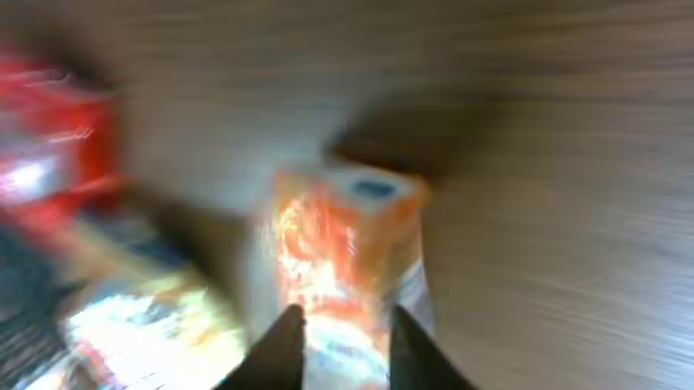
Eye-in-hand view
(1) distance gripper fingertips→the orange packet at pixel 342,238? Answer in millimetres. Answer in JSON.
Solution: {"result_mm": 23}
